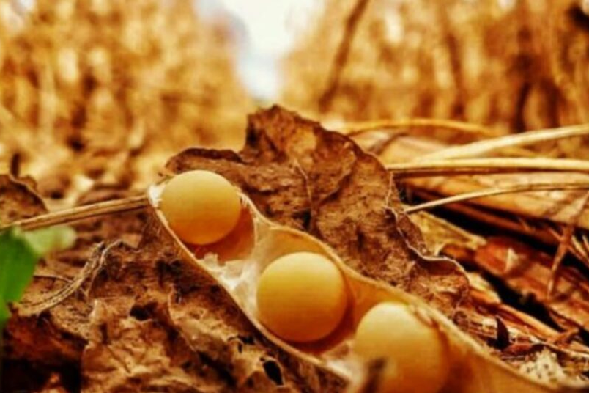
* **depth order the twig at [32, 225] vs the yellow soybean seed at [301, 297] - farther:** the twig
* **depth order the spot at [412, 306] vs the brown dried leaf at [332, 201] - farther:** the brown dried leaf at [332, 201]
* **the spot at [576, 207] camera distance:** 11 cm
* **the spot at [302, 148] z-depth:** 10 cm
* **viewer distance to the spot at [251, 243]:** 9 cm
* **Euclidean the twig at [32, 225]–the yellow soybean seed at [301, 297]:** 3 cm
